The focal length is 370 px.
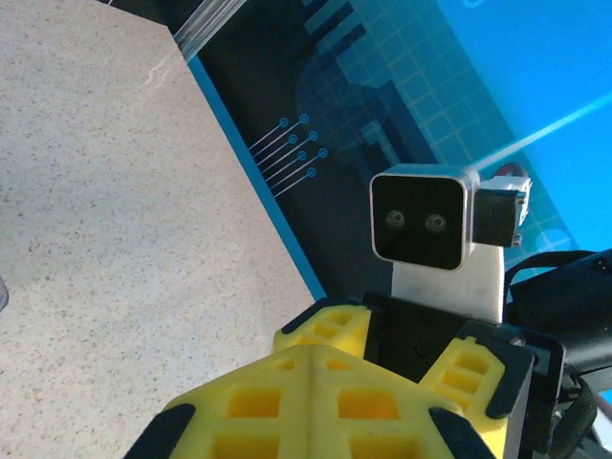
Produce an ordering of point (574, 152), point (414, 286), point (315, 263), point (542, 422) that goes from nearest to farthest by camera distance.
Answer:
point (542, 422)
point (414, 286)
point (574, 152)
point (315, 263)

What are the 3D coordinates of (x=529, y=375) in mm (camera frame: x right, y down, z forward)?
(73, 48, 121)

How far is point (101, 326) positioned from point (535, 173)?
1.960ft

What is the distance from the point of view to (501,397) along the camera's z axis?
0.108m

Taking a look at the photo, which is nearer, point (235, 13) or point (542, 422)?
point (542, 422)

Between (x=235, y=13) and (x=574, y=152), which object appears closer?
(x=574, y=152)

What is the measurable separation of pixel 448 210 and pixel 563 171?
495 millimetres

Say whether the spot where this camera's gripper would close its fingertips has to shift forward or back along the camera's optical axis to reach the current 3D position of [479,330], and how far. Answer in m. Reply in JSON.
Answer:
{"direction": "forward", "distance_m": 0.049}

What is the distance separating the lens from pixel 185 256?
0.491m

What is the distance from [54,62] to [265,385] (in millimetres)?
558

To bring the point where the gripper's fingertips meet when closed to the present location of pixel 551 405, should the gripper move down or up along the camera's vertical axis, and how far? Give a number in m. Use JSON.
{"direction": "down", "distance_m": 0.033}

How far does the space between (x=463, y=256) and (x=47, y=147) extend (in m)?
0.444

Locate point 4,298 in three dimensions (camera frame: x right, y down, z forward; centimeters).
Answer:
(-20.6, 4.8, 25.1)

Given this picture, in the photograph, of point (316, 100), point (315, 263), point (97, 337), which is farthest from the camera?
point (315, 263)

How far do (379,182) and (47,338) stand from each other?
1.075 ft

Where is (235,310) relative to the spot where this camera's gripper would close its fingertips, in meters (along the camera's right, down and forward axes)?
(-0.099, 0.079, 0.424)

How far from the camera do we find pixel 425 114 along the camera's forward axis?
1.962 ft

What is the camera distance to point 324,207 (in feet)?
2.320

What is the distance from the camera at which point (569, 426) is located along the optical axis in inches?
8.33

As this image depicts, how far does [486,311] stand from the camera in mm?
158

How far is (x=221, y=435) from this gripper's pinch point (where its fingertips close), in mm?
39

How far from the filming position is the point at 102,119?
0.486 m

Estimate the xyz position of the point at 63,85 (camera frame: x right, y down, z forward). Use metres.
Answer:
(-0.303, -0.179, 0.460)

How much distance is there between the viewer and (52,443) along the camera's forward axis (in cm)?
29.5

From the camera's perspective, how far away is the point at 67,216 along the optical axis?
38.9cm

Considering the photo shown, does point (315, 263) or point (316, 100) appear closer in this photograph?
point (316, 100)

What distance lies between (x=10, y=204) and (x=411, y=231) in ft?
1.241
